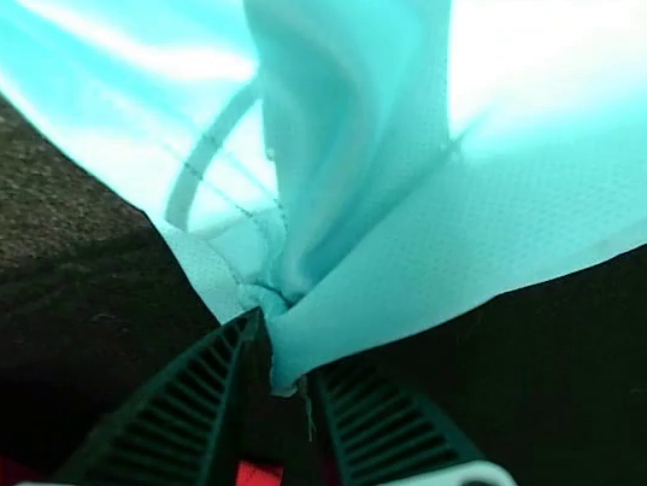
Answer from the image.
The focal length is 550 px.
the depth at pixel (115, 366)? Roughly is fine. -> 18 cm
the depth at pixel (5, 275)? Roughly is fine. -> 16 cm
the depth at pixel (12, 376)? Roughly is fine. -> 18 cm
the depth at pixel (366, 473)? Roughly is fine. -> 8 cm
the depth at pixel (578, 396)? Roughly is fine. -> 21 cm
